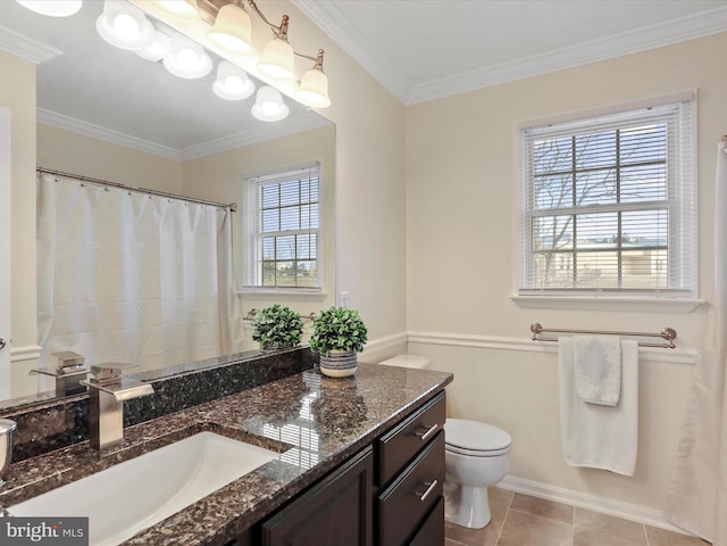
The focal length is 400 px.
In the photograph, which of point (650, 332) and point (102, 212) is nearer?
point (102, 212)

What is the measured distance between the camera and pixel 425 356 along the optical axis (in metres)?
2.72

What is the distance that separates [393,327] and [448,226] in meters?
0.75

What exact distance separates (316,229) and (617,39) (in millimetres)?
1916

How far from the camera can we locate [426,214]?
2719 mm

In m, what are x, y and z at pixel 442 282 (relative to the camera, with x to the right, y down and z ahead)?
(0.52, 0.06, 2.65)

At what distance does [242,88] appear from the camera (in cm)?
156

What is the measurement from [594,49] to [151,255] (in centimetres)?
246

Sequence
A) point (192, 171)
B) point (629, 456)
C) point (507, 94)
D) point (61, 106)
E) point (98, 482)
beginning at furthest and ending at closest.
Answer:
1. point (507, 94)
2. point (629, 456)
3. point (192, 171)
4. point (61, 106)
5. point (98, 482)

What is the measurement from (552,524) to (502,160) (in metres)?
2.04

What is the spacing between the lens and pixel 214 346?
1.40 m

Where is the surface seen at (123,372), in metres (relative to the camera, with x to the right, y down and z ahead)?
(-0.67, 0.28, 1.11)

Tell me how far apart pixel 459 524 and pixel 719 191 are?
2.09m

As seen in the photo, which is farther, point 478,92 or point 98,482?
point 478,92

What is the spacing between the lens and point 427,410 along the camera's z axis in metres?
1.41

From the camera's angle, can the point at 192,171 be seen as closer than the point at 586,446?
Yes

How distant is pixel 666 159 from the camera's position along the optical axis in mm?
2113

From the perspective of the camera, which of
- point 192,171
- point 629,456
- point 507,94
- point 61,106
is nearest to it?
point 61,106

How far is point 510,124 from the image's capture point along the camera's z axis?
8.02 ft

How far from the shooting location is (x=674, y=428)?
2070 mm

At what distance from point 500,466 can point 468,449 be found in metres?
0.19

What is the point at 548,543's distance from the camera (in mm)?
1958

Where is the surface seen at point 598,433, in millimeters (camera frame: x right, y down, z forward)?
(1259, 863, 2152)
